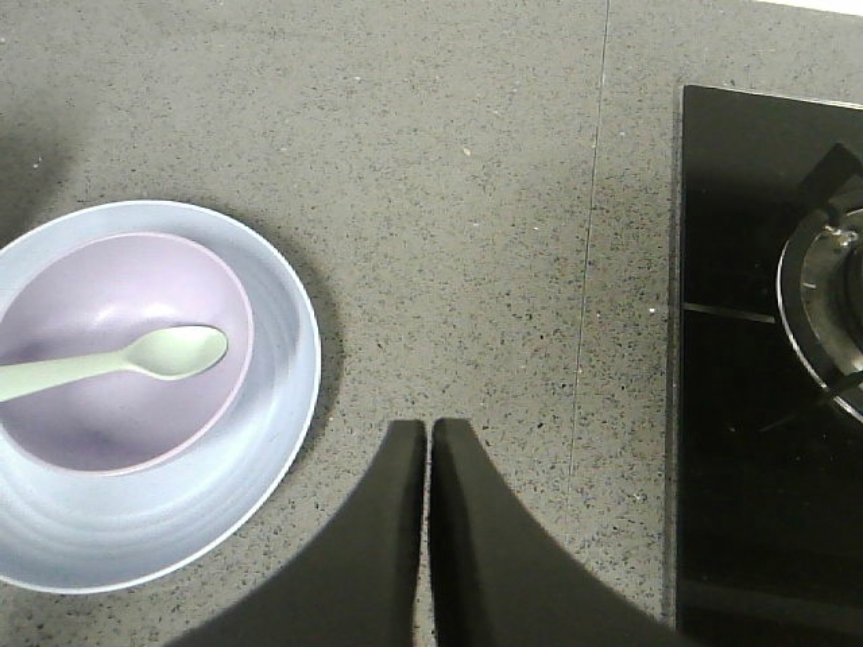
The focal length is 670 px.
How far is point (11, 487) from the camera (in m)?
0.355
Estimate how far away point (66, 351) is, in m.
0.380
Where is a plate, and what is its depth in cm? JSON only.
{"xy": [78, 533], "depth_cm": 34.4}
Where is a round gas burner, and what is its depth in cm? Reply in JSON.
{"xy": [819, 279], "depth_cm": 42.6}
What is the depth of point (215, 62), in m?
0.506
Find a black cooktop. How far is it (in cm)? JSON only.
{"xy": [769, 498], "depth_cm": 37.0}
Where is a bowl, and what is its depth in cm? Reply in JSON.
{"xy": [124, 286], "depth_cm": 39.6}
